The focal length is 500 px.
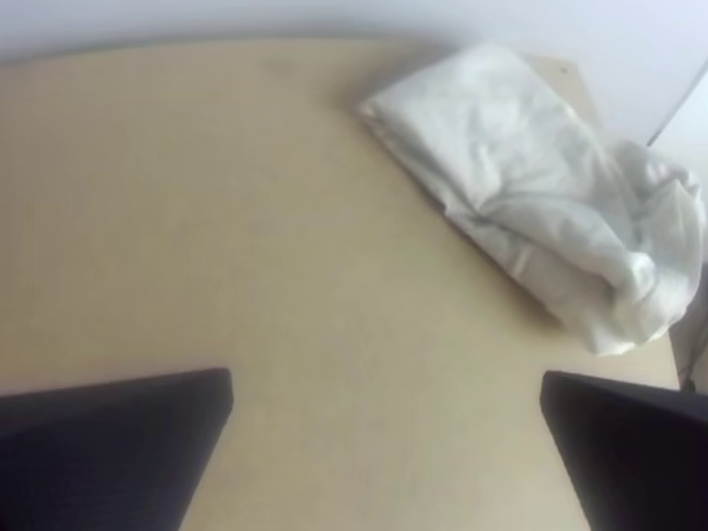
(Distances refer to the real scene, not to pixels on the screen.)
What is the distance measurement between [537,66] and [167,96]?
36.0cm

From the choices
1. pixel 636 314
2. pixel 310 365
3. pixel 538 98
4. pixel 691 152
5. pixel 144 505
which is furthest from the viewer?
pixel 691 152

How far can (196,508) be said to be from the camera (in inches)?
10.64

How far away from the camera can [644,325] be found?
10.57 inches

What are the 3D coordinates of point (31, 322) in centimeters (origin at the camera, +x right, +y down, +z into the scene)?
(-24.1, 4.3, 31.5)

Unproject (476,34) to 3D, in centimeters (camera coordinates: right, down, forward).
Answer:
(15.2, -29.6, 57.7)

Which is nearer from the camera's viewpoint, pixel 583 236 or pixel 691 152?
pixel 583 236

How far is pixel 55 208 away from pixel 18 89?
0.619 feet

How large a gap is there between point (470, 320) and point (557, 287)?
0.210 ft

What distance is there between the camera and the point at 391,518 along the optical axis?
0.899 ft

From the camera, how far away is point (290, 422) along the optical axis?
0.979 feet

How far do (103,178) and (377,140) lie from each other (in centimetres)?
22.9

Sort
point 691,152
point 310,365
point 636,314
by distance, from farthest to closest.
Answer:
point 691,152 → point 310,365 → point 636,314

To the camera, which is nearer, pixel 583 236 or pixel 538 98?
pixel 583 236

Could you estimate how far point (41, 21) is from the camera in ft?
1.658

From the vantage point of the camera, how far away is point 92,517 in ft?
0.195

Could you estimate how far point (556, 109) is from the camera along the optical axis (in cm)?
36.8

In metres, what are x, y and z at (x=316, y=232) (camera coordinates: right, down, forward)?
(-0.027, -0.024, 0.358)

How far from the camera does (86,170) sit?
1.227 feet

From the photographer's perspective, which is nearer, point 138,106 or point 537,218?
point 537,218

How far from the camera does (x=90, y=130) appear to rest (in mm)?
394

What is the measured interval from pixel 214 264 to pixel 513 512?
0.856 ft

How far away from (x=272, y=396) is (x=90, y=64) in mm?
383
